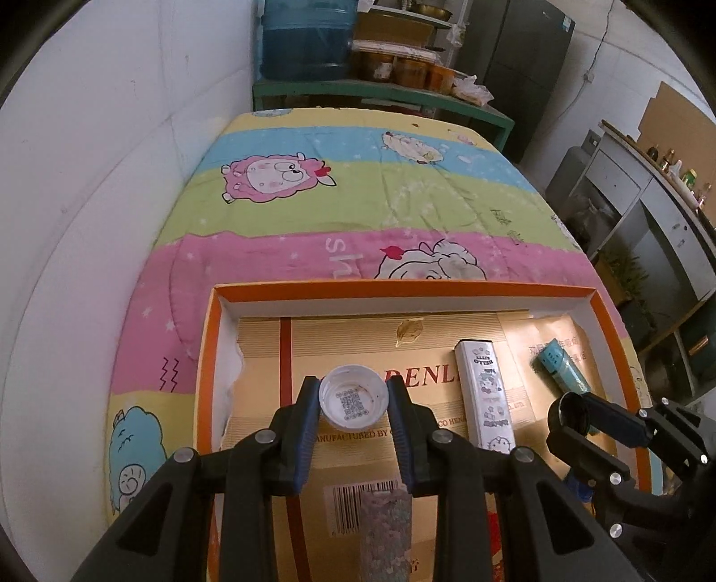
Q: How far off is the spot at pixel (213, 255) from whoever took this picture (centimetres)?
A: Around 18.4 cm.
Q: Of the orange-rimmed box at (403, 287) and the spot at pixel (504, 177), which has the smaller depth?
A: The orange-rimmed box at (403, 287) sits closer.
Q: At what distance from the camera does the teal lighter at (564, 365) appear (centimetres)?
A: Roughly 15.2 cm from the viewpoint.
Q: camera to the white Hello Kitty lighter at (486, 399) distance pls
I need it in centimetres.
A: Its depth is about 13.2 cm.
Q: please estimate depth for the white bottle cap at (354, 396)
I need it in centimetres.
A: It's about 12.4 cm away.
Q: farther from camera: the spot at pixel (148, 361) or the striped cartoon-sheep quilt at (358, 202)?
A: The striped cartoon-sheep quilt at (358, 202) lies farther out.
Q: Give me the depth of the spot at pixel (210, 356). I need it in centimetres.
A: The depth is 11.8 cm.
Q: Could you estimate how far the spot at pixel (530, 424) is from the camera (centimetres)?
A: About 13.7 cm from the camera.
